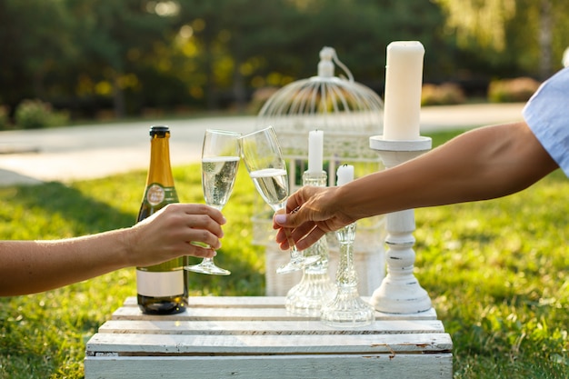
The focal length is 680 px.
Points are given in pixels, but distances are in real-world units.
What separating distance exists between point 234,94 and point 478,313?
27179 millimetres

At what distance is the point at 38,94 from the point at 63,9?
135 inches

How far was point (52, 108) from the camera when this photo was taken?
82.1ft

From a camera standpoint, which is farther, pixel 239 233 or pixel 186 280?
pixel 239 233

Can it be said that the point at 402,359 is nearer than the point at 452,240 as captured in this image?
Yes

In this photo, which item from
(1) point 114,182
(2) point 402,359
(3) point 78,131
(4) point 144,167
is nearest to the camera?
(2) point 402,359

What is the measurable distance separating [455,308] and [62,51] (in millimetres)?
22365

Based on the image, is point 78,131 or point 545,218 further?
point 78,131

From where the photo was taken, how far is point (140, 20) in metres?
26.6

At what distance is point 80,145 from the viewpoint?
11797 millimetres

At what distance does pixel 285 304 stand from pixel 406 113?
791mm

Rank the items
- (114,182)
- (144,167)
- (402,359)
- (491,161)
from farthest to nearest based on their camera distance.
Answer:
(144,167), (114,182), (402,359), (491,161)

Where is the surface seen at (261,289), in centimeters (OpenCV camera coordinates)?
(-13, 55, 370)

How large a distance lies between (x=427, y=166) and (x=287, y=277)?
169 centimetres

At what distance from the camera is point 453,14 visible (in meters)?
20.4

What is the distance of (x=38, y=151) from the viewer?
10.7 m

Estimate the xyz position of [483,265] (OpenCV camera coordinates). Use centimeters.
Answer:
(121, 47, 413)

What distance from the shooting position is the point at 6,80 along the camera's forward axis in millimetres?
24000

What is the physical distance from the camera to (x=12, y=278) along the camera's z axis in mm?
1787

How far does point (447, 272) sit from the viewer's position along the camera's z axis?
13.0 feet

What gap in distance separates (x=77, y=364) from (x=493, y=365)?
1.60 metres

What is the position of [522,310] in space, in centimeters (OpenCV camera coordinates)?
(114, 58, 324)

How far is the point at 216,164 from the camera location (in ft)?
6.31
